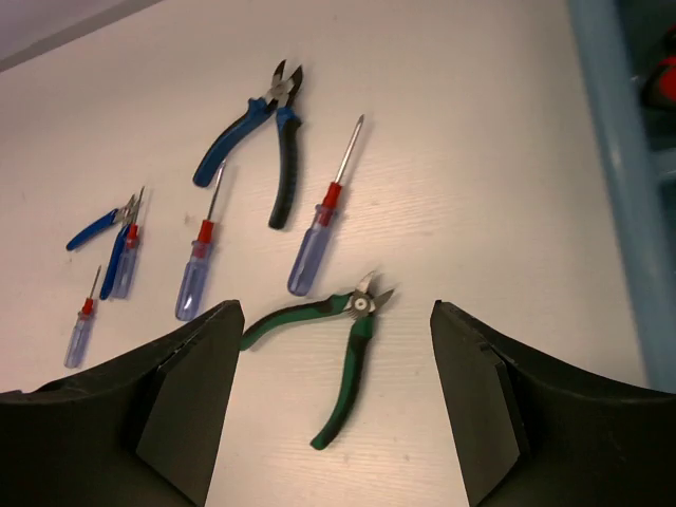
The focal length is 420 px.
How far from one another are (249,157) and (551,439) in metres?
0.38

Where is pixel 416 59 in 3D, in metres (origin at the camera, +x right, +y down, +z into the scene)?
(0.068, -0.159, 0.342)

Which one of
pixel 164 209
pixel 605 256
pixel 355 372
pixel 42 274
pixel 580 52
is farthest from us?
pixel 42 274

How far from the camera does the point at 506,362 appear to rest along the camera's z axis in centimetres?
8.7

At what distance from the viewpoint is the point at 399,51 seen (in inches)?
13.72

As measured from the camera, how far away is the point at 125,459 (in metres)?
0.07

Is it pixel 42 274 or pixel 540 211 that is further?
pixel 42 274

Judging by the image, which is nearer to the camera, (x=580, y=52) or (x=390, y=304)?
(x=580, y=52)

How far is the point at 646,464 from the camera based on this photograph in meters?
0.05

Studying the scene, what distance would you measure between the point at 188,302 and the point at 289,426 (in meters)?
0.15

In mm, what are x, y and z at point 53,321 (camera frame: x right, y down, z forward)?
(-348, 87, 511)

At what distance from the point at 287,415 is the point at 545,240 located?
0.26 meters

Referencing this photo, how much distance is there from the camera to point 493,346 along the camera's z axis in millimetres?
96

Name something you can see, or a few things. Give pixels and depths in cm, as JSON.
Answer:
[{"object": "green pliers", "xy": [354, 363], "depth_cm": 33.6}, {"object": "short screwdriver", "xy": [79, 322], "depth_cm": 47.5}, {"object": "blue pliers", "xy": [230, 139], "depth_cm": 40.2}]

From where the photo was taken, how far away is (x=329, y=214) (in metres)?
0.35

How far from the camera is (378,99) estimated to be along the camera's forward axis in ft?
1.16

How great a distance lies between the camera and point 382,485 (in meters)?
0.33

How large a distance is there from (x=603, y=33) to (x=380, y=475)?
1.091 ft
